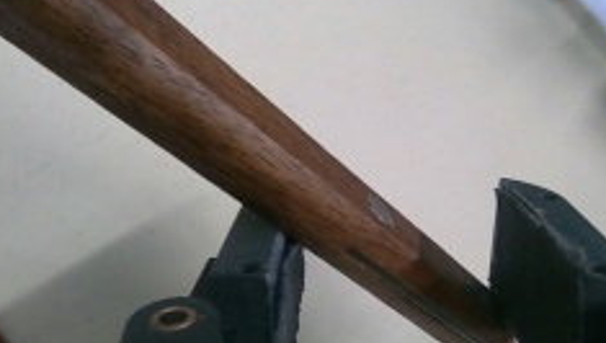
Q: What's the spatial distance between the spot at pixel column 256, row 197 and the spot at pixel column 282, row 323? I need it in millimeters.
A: 18 millimeters
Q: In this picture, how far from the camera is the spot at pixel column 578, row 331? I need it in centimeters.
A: 6.8 centimeters
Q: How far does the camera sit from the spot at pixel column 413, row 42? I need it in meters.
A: 0.219 meters
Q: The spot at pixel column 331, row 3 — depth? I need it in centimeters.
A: 20.1 centimeters
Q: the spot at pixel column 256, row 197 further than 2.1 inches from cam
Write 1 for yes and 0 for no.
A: 1
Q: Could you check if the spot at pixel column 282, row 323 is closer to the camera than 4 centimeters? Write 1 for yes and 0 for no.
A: 0
